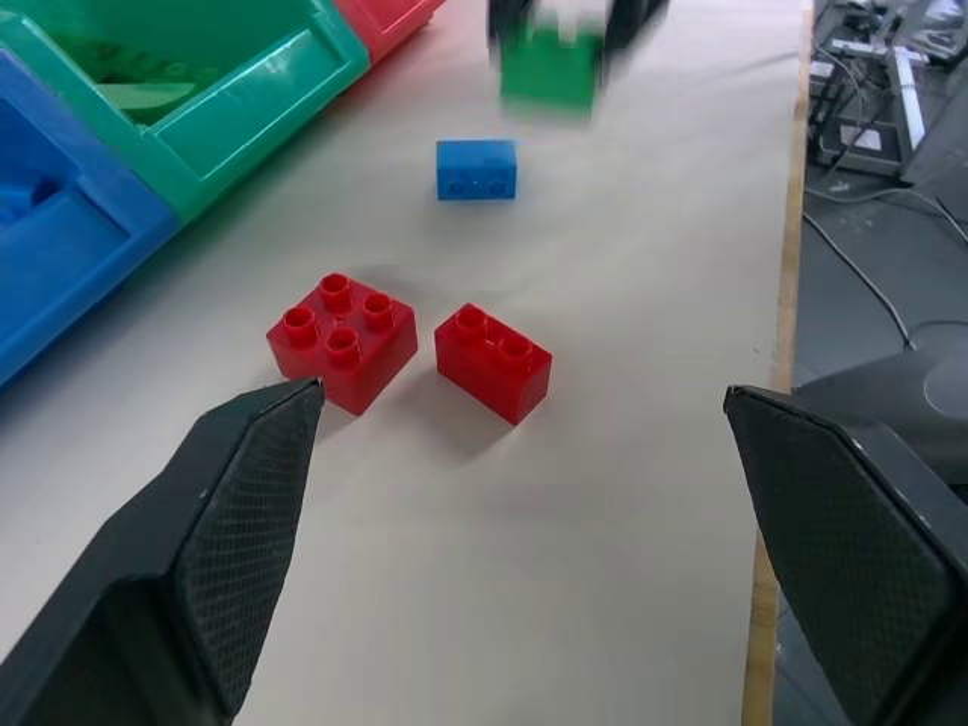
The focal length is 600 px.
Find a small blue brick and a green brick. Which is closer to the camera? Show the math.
Small blue brick: at (475, 168), depth ~ 24.0 cm
Green brick: at (549, 62), depth ~ 21.3 cm
Comparison: 21.3 < 24.0
Closer to the camera: green brick
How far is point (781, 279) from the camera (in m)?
0.217
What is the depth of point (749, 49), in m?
0.329
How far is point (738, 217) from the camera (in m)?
0.238
